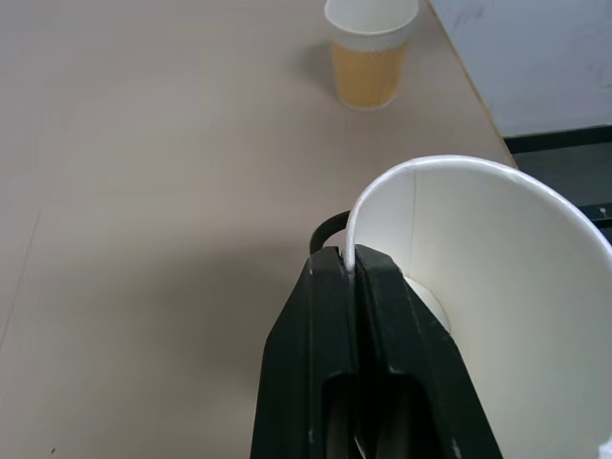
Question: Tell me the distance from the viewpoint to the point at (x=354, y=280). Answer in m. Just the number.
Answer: 0.082

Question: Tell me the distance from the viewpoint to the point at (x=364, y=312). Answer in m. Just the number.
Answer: 0.071

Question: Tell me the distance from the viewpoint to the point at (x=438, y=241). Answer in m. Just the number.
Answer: 0.127

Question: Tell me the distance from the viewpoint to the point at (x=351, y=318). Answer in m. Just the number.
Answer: 0.068

